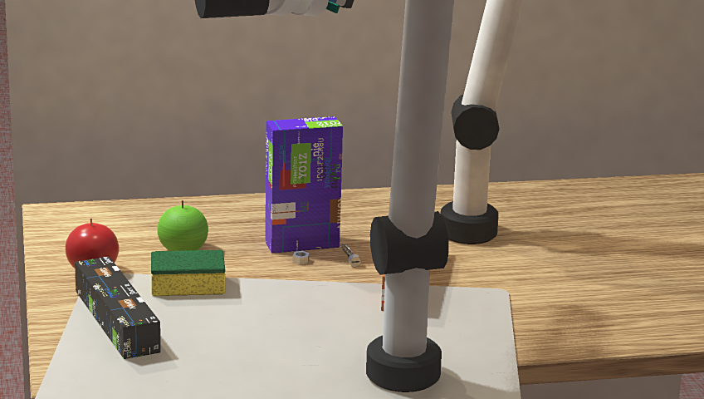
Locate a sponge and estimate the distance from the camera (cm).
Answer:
(188, 273), 204.8 cm

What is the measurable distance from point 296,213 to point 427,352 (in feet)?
1.239

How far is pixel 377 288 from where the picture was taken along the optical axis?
209.3 centimetres

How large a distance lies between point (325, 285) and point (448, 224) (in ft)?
0.723

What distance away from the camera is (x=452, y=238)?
2234 mm

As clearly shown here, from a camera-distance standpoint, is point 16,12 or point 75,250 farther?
point 16,12

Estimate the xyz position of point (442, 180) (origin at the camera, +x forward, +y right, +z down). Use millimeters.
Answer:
(2602, 138, -28)

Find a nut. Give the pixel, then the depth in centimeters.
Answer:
[300,258], 215.5 centimeters

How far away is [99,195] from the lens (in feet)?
8.217

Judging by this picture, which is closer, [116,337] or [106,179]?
[116,337]

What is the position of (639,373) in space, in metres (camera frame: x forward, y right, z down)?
(1.960, 0.328, 0.198)

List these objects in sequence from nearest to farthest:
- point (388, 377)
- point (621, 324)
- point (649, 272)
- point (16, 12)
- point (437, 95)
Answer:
point (437, 95) → point (388, 377) → point (621, 324) → point (649, 272) → point (16, 12)

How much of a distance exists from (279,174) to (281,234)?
8.3 centimetres

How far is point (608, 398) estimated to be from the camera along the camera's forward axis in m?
2.807

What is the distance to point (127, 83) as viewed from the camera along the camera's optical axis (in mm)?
2449

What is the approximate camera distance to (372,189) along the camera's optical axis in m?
2.403

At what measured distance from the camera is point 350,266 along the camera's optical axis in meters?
2.158

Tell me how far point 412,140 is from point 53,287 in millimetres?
562

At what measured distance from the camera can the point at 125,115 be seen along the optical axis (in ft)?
8.091
